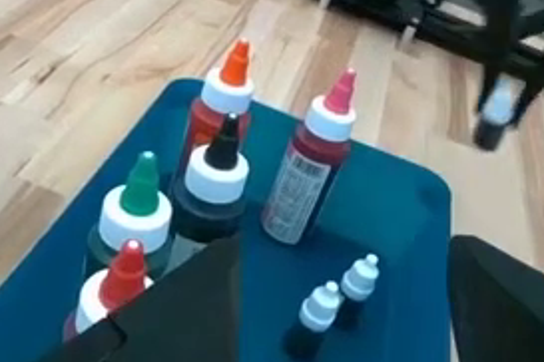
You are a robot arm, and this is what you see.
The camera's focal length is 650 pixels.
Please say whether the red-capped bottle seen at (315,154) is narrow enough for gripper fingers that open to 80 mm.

Yes.

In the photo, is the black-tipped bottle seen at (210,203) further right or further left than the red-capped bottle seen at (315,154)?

left

